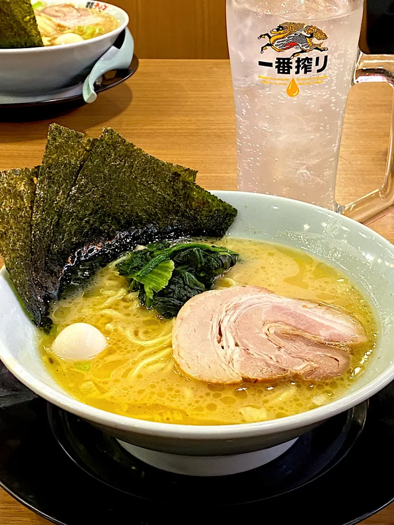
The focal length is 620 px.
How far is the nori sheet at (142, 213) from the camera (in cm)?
40.7
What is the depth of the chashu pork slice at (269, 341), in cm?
33.0
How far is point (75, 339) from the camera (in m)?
0.325
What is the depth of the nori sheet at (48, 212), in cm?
37.8
